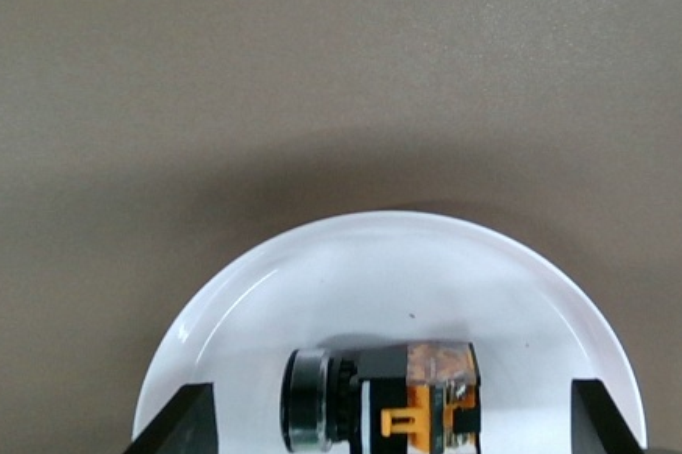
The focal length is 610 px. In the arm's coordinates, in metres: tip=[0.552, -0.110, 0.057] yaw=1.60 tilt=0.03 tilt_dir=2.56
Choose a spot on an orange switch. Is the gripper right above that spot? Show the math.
Orange switch: pixel (383, 403)
Where the gripper would land: (398, 317)
Gap right in the image ~ -0.006 m
Gap up in the image ~ -0.020 m
Image right, in the arm's axes = (cos(yaw), sin(yaw)) = (cos(1.60), sin(1.60)) = (-0.029, 1.000)
Image up, in the arm's axes = (-sin(yaw), cos(yaw)) = (-1.000, -0.029)
Move = gap right * image right + gap up * image up = -0.006 * (-0.029, 1.000) + (-0.020) * (-1.000, -0.029) = (0.020, -0.005) m
New position = tip + move = (0.552, -0.110) + (0.020, -0.005) = (0.572, -0.115) m
Distance to move = sqrt(0.020**2 + (-0.005)**2) = 0.021 m
Lined up (within 0.02 m)? 0.021 >= 0.02, so no
